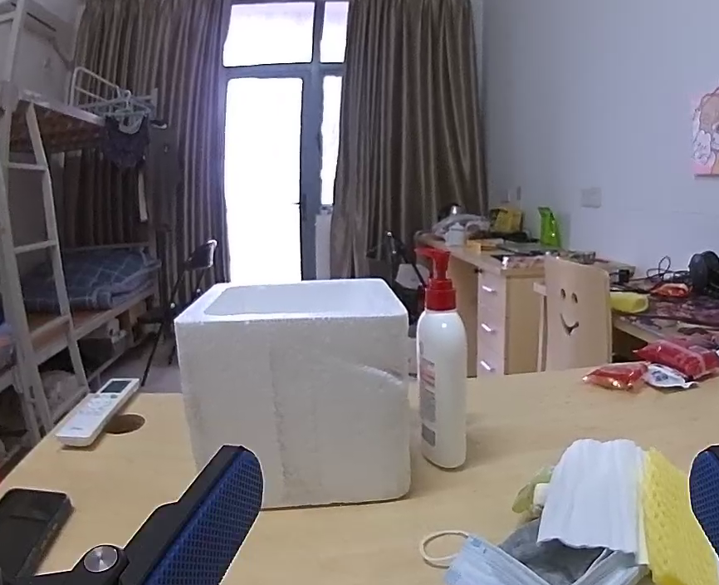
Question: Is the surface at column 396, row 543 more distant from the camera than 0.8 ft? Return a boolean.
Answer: True

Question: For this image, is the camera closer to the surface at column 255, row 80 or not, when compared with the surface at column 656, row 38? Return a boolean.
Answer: False

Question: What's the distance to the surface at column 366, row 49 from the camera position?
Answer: 11.7 ft.

